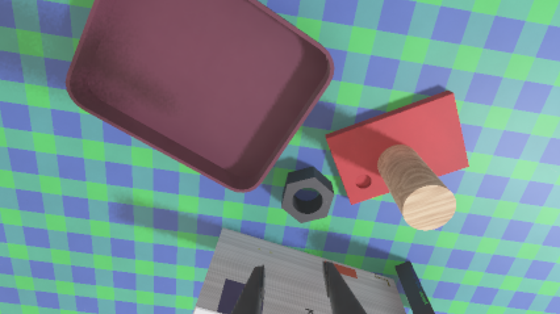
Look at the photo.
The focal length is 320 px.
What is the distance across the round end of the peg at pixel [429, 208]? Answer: ~1.3 inches
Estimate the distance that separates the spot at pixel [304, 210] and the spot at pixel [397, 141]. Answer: ~3.7 inches
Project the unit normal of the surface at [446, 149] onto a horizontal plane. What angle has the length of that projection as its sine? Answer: ~0°
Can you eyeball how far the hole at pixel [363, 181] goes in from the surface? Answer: ~0.2 inches
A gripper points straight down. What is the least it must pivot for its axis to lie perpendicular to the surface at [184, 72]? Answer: ~0°
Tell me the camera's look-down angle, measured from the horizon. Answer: ~66°
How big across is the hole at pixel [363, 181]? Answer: ~0.5 inches
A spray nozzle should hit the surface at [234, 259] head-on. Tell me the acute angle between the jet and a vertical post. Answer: ~90°
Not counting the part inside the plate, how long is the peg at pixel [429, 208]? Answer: ~2.6 inches
